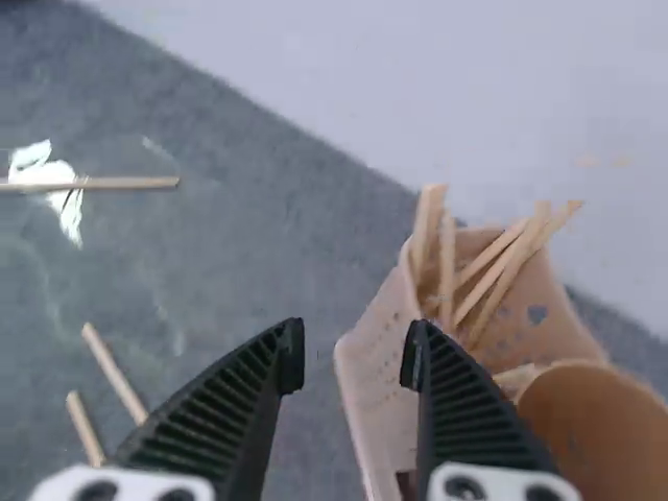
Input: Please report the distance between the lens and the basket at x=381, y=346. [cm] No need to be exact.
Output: 26 centimetres.
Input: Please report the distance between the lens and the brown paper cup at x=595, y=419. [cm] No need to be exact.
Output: 20 centimetres.
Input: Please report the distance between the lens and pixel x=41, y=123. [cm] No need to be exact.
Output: 38 centimetres.
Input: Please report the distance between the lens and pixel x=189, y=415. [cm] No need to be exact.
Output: 9 centimetres.
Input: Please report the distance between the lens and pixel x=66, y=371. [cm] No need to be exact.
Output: 30 centimetres.
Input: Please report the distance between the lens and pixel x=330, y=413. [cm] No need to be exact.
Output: 32 centimetres.
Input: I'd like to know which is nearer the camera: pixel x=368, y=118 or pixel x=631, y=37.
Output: Pixel x=631, y=37.
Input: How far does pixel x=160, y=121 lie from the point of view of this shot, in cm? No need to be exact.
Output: 40 centimetres.
